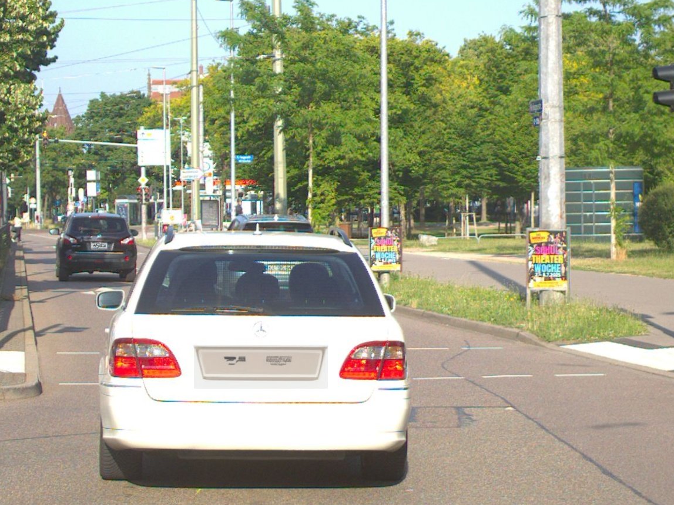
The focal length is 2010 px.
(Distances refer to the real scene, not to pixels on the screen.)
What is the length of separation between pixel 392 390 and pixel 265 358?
68 centimetres

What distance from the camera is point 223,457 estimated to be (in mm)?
10548

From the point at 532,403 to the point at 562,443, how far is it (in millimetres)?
2822

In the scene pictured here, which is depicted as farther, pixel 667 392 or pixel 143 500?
pixel 667 392

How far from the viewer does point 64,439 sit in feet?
44.8

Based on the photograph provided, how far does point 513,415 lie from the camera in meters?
15.4

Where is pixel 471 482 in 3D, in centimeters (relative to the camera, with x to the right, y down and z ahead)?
(78, 132, 1166)

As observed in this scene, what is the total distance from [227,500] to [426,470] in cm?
174

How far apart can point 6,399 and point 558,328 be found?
9.91 m

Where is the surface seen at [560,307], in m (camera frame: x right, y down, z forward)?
(2.94, 0.73, 26.52)

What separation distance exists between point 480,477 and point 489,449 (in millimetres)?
1359

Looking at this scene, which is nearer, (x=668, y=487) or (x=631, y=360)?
(x=668, y=487)

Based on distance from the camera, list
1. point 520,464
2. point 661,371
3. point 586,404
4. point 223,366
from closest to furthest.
point 223,366 < point 520,464 < point 586,404 < point 661,371

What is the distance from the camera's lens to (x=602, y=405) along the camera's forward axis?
16.3 metres

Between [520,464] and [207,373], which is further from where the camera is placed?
[520,464]

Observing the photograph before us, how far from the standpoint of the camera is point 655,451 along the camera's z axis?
519 inches

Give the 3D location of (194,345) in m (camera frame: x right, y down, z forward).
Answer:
(-0.74, 0.48, 10.44)

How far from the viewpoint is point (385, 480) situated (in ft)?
37.2

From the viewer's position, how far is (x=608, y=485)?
11680mm

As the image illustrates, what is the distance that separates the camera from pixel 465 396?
1712 cm

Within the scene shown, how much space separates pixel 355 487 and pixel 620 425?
13.3ft

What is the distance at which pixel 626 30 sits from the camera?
48646 millimetres

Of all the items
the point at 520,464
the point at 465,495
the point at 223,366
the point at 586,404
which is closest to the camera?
the point at 223,366
